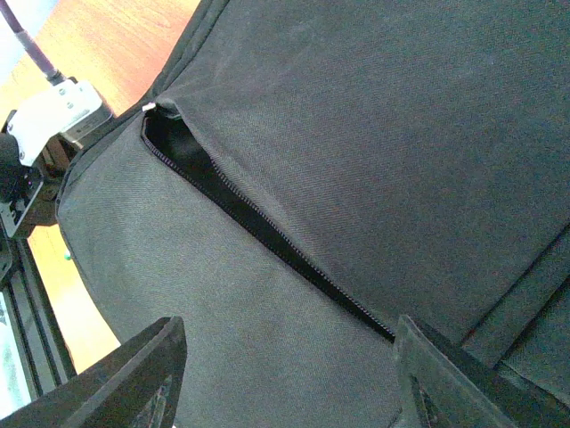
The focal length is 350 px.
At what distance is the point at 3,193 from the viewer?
10.70 inches

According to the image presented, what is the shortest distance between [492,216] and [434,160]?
0.03 metres

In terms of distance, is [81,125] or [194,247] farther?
[81,125]

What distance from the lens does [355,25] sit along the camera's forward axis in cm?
13.7

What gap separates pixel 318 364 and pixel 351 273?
0.144ft

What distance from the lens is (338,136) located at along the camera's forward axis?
13.1 centimetres

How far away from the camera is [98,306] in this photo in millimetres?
205

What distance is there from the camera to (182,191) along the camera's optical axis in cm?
15.9

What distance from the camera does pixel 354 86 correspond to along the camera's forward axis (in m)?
0.13

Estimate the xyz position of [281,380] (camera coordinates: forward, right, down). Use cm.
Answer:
(15.0, -0.2, 7.2)

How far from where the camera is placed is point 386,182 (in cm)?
12.8

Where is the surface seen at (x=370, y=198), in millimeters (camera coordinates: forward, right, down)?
(129, 31, -6)

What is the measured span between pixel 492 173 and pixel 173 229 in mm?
135

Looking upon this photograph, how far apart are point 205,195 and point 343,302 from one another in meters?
0.07

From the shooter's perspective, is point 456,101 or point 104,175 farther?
point 104,175

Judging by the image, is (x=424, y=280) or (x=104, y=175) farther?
(x=104, y=175)

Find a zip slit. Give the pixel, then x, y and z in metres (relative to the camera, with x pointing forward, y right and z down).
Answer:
(233,204), at (0.157, -0.023, -0.004)

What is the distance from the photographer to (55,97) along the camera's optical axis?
0.27m
